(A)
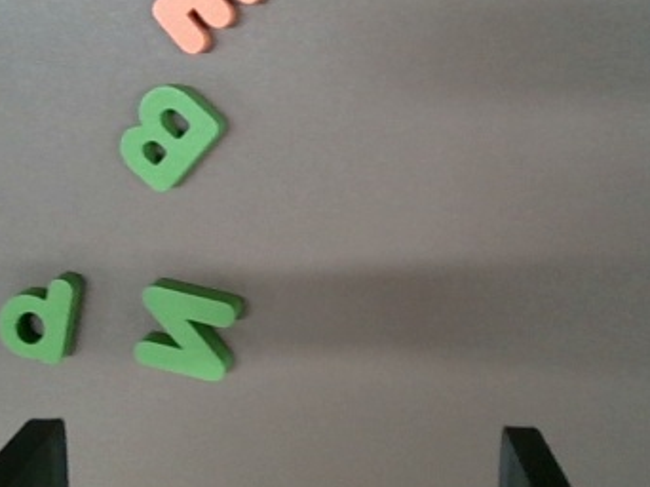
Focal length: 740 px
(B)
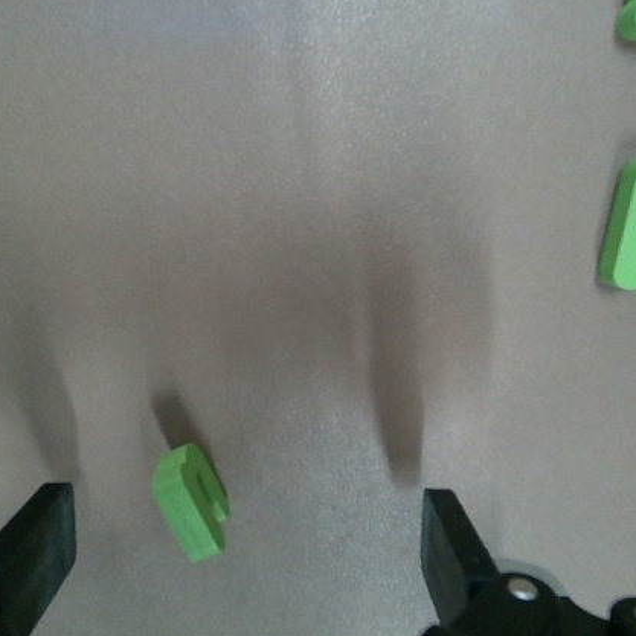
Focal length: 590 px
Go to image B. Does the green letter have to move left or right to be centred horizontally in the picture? right
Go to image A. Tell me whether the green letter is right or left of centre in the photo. left
